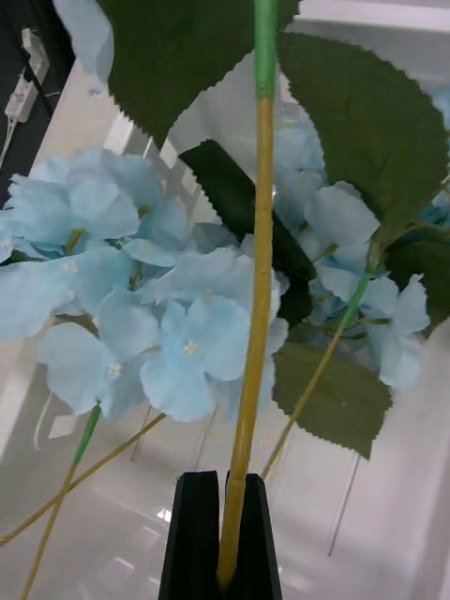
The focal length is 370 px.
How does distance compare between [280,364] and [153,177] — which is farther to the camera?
[280,364]

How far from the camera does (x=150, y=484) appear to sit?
27.9 cm

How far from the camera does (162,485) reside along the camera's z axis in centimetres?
27.7

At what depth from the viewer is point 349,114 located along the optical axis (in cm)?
17.7

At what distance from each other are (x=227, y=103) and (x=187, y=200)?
8.1 cm

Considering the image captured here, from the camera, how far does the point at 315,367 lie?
0.252 m

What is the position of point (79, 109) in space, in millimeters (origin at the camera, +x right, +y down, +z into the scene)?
(-151, -201, 382)

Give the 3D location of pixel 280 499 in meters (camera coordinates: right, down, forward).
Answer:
(0.041, 0.142, 0.261)

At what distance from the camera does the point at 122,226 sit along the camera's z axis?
6.25 inches

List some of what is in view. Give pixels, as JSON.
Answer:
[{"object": "hydrangea stem", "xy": [256, 308]}]

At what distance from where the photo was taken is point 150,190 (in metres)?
0.182

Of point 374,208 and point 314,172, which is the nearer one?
point 374,208

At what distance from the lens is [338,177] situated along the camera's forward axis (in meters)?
0.205

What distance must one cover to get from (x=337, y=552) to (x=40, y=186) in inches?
11.28

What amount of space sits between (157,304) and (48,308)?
0.042 m

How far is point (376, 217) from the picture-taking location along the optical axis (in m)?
0.194

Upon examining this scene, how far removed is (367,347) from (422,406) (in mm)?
73
